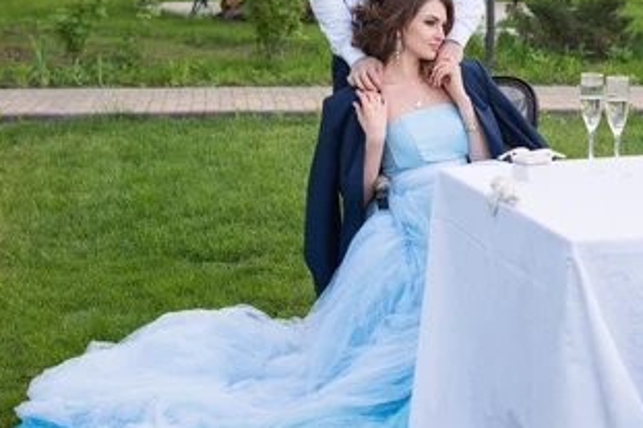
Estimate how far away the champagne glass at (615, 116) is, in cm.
405.1
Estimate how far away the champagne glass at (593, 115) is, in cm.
410.2
